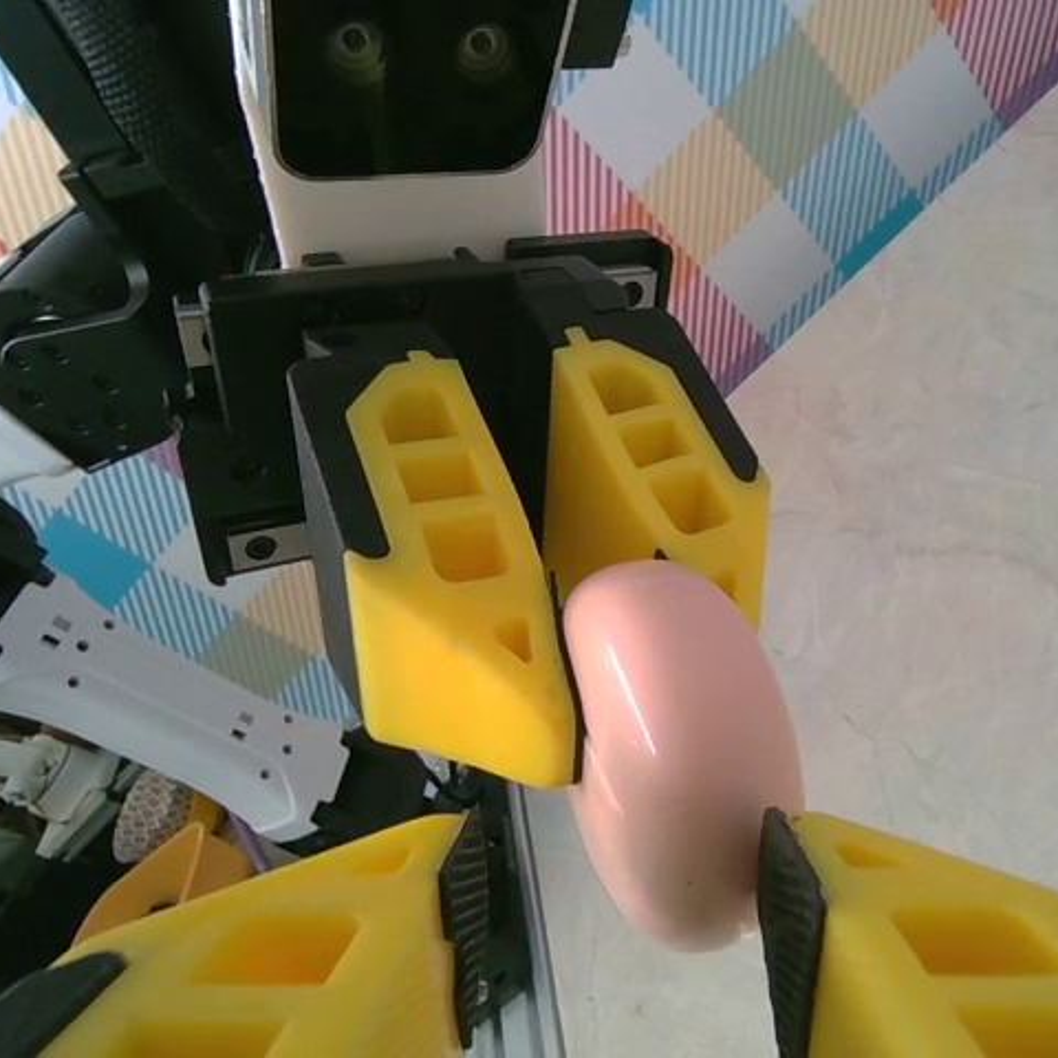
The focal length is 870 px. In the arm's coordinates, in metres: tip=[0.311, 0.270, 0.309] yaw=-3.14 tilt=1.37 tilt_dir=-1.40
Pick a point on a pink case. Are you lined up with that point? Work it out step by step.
Pink case: pixel (684, 737)
Going straight down, the gripper lands at: (658, 880)
Offset right in the picture ≈ 0.012 m
Offset up in the picture ≈ 0.008 m
Picture right, in the arm's axes = (cos(yaw), sin(yaw)) = (cos(-3.14), sin(-3.14)) = (-1.000, -0.002)
Picture up, in the arm's axes = (-sin(yaw), cos(yaw)) = (0.002, -1.000)
Move = offset right × picture right + offset up × picture up = 0.012 × (-1.000, -0.002) + 0.008 × (0.002, -1.000) = (-0.012, -0.008) m
New position = tip + move = (0.311, 0.270) + (-0.012, -0.008) = (0.299, 0.262) m
Distance to move = √((-0.012)² + (-0.008)²) = 0.014 m
Lined up (within 0.02 m)? 0.014 < 0.02, so yes
